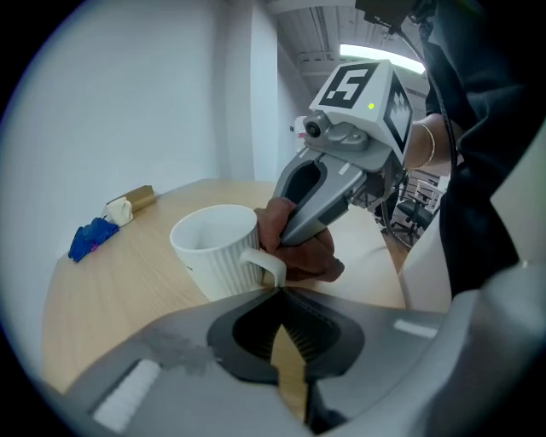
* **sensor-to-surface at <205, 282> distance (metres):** 0.109
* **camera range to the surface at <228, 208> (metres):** 0.151
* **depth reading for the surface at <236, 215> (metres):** 0.150
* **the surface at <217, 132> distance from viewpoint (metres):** 0.787
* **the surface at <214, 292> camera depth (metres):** 0.117
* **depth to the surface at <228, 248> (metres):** 0.096
